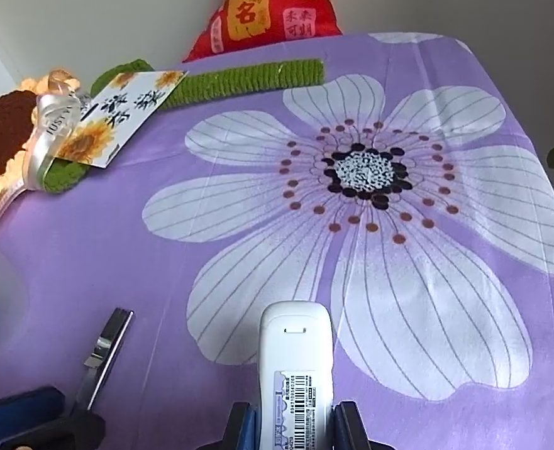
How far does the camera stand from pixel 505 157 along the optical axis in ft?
0.655

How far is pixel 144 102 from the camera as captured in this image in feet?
0.942

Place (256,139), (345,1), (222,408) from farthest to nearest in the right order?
1. (345,1)
2. (256,139)
3. (222,408)

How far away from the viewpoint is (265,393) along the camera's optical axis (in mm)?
108

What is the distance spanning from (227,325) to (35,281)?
0.153 meters

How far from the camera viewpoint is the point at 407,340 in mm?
143

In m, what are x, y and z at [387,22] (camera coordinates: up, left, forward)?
(0.316, -0.158, 0.515)

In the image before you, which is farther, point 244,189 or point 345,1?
point 345,1

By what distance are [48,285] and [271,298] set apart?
15.3 cm

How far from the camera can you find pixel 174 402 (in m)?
0.147

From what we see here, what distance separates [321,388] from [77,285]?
168 millimetres

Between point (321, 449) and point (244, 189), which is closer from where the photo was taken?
point (321, 449)

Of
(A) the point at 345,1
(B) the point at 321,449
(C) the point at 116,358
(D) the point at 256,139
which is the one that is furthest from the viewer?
(A) the point at 345,1

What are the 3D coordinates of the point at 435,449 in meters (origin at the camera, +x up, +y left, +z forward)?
(-0.077, -0.057, 0.111)

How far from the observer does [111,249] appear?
0.221 m

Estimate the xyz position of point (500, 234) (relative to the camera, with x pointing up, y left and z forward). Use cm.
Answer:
(0.0, -10.8, 16.6)

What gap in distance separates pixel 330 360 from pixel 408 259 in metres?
0.075

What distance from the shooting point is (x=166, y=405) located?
0.482 feet

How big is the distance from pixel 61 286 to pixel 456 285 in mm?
221

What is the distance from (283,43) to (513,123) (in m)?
0.236

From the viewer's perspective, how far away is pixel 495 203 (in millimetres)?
180

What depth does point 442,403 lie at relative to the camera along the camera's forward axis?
12.3 cm
